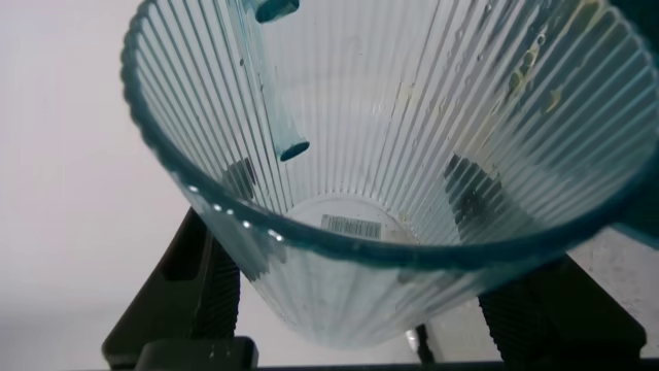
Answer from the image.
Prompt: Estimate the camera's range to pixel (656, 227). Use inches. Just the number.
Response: 5.4

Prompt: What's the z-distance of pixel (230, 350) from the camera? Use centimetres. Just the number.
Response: 6.0

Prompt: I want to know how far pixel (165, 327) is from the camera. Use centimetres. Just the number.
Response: 6.7

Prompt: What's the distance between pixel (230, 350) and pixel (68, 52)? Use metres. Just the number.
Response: 0.398

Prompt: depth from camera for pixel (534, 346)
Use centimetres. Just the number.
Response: 7.2

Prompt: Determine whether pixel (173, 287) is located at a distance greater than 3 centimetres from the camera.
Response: yep

